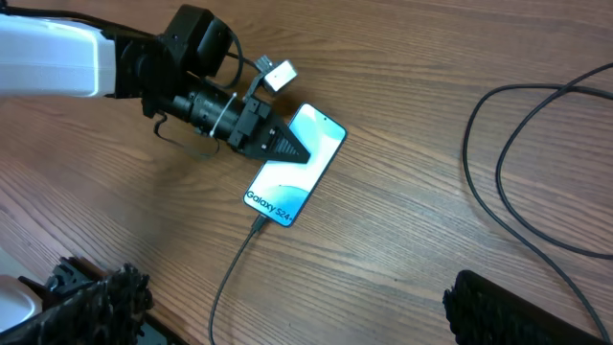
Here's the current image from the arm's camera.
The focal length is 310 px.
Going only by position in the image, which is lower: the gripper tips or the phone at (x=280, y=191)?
The gripper tips are lower in the image.

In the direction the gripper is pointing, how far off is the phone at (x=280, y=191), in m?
Roughly 0.305 metres.

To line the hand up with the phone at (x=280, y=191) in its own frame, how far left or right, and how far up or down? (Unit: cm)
The gripper should go 3.4 centimetres left and 13.1 centimetres down.

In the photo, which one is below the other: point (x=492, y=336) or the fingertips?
Point (x=492, y=336) appears below the fingertips in the photo.

